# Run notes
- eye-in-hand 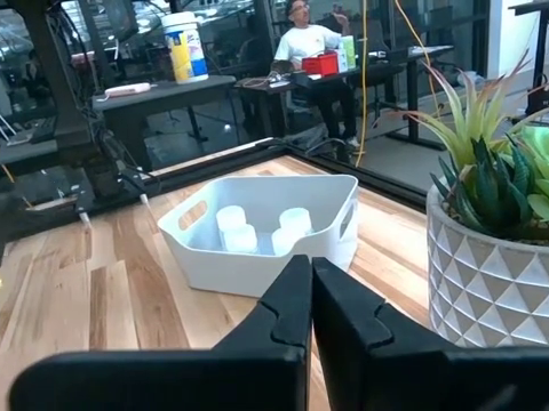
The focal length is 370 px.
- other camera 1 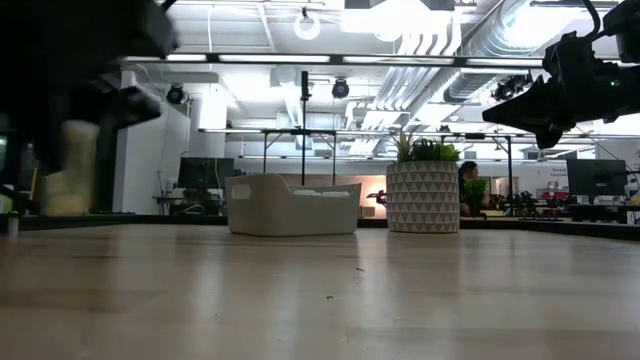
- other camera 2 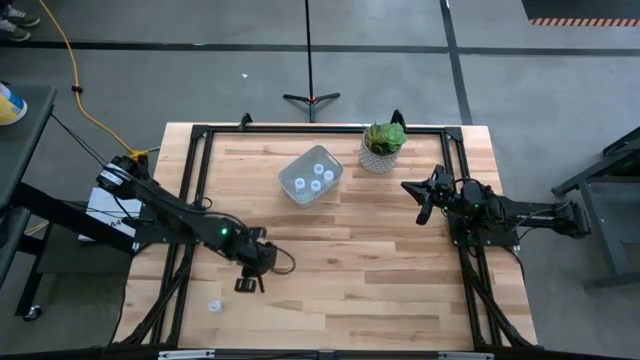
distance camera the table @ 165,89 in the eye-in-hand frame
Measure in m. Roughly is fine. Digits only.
1.37
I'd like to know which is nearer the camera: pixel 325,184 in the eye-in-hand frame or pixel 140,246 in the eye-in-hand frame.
pixel 325,184 in the eye-in-hand frame
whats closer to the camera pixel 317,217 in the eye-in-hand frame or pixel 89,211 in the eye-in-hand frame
pixel 317,217 in the eye-in-hand frame
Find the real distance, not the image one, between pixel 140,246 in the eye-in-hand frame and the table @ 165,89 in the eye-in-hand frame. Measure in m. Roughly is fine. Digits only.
0.97
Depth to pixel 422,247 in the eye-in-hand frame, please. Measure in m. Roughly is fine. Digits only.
0.43
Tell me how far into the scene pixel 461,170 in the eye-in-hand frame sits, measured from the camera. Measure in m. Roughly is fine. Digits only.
0.21
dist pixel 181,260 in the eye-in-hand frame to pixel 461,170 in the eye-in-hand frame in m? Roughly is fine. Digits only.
0.30
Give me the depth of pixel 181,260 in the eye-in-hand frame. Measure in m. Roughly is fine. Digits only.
0.41
